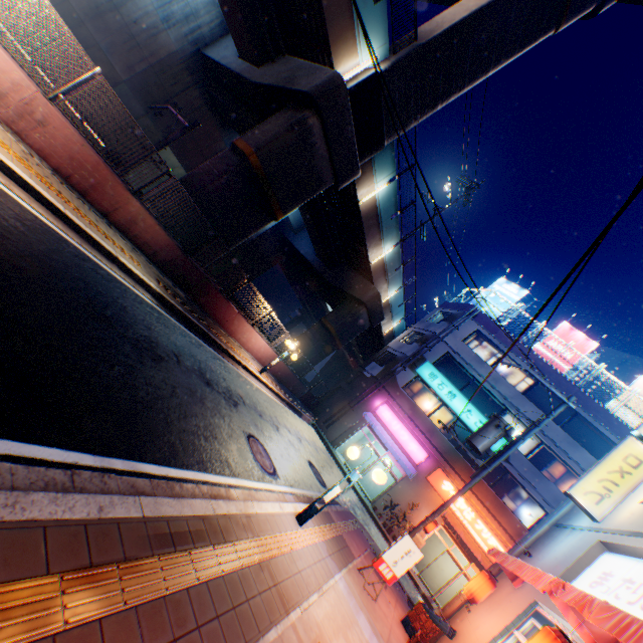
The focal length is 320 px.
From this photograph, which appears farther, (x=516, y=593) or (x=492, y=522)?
(x=492, y=522)

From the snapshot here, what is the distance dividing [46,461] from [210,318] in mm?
10623

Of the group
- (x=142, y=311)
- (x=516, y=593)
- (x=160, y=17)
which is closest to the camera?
(x=142, y=311)

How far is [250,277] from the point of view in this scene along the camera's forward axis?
3130 cm

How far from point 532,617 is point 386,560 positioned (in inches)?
133

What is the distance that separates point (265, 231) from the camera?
2867cm

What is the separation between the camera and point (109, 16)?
548 inches

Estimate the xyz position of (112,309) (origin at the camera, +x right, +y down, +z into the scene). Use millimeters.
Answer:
(-4006, -221, 6148)

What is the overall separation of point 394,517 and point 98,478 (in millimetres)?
21200

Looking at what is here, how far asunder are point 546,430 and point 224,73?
27349 mm

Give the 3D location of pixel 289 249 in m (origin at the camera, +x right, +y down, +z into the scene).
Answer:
(-2.88, -6.55, 29.30)

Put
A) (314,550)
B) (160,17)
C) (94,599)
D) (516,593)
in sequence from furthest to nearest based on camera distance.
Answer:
(160,17) → (516,593) → (314,550) → (94,599)

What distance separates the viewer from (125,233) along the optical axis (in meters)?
9.42

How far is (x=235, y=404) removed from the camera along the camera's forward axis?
9398mm

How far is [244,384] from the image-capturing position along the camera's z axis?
39.9 feet

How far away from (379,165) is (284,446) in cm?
1380

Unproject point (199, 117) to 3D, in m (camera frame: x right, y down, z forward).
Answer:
(-6.92, -11.59, 18.22)

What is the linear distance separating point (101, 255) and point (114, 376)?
413 cm

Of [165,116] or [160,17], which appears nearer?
[160,17]

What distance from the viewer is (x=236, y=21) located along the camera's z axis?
1278 centimetres

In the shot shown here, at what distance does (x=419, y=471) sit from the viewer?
21.6 meters

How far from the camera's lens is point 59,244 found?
597 centimetres

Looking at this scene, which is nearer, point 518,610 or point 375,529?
point 518,610
